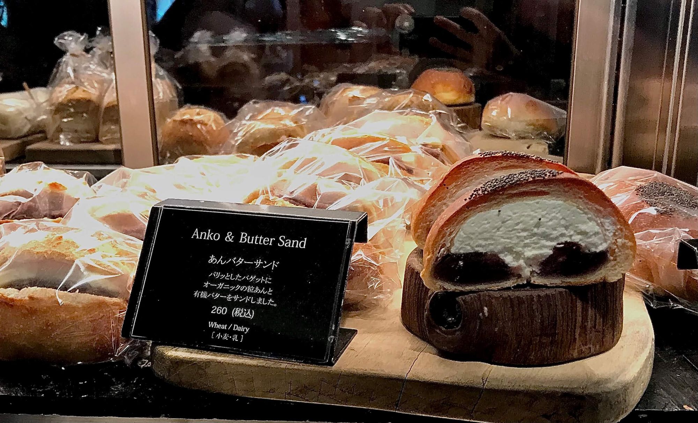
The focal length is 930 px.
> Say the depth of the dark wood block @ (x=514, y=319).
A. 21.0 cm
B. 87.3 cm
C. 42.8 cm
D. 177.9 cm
C
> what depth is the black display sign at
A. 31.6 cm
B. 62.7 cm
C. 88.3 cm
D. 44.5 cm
D
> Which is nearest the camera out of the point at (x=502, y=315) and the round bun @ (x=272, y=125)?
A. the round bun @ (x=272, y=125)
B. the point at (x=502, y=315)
B
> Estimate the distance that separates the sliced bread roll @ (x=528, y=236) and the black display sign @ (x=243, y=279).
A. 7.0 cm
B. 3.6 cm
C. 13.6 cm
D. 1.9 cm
C
